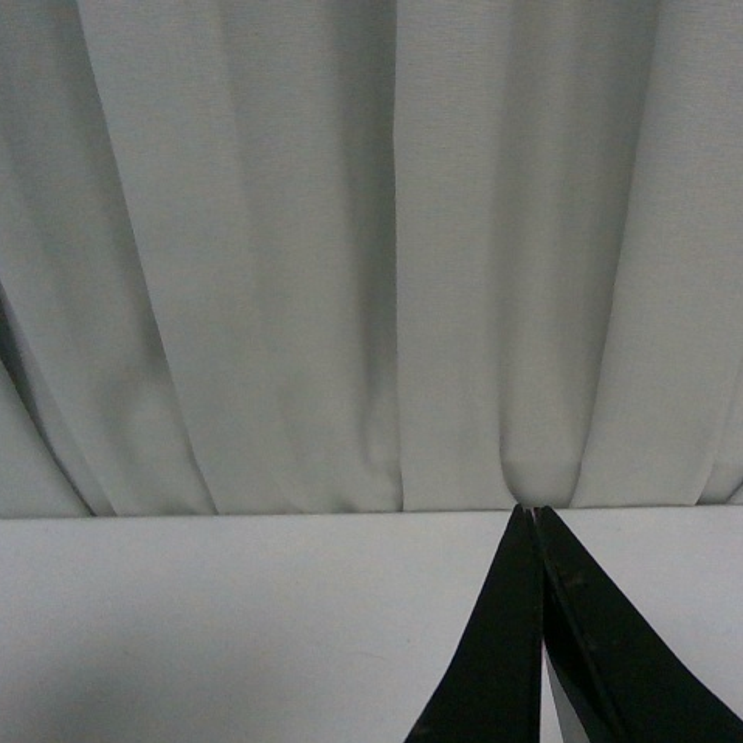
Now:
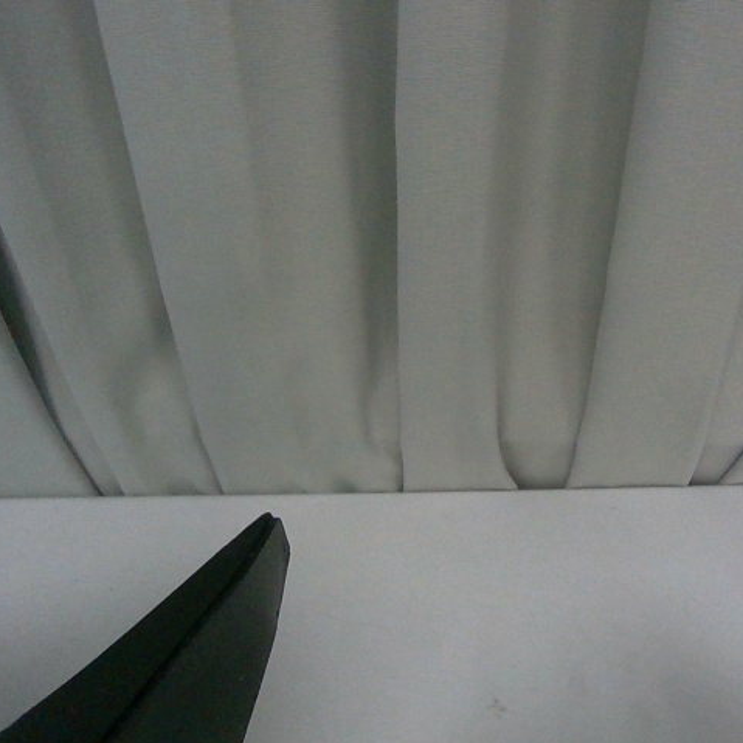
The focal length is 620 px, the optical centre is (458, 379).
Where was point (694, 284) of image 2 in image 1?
[703, 302]
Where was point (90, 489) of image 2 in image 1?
[82, 509]
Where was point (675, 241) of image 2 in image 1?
[684, 258]
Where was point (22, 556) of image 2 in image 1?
[10, 580]
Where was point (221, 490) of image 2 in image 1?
[215, 511]
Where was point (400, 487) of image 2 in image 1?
[400, 507]
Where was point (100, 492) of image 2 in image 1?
[91, 512]
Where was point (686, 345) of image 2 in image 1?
[695, 364]
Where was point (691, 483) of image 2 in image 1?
[698, 502]
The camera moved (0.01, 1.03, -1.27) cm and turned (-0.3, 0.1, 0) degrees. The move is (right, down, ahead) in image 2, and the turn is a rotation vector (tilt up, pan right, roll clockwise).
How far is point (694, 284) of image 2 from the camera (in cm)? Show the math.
Match in image 1: (703, 302)
Lens distortion: small
Without the rotation = (703, 302) rotated by (0.3, -0.1, 0) degrees = (702, 299)
Parallax in y = 299 - 284 = 15 px
Pixels from centre = 299 - 379 = -80 px
Depth = (focal length * move down - pixels from centre * move ahead) / parallax = (620 * 1.03 - (-80) * (-1.27)) / 15 = (638.6 - 101.6) / 15 = 537 / 15 = 35.8 cm
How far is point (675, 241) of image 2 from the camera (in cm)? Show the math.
Match in image 1: (684, 258)
Lens distortion: small
Without the rotation = (684, 258) rotated by (0.3, -0.1, 0) degrees = (683, 255)
Parallax in y = 255 - 241 = 14 px
Pixels from centre = 255 - 379 = -124 px
Depth = (focal length * move down - pixels from centre * move ahead) / parallax = (620 * 1.03 - (-124) * (-1.27)) / 14 = (638.6 - 157.48) / 14 = 481.12 / 14 = 34.4 cm
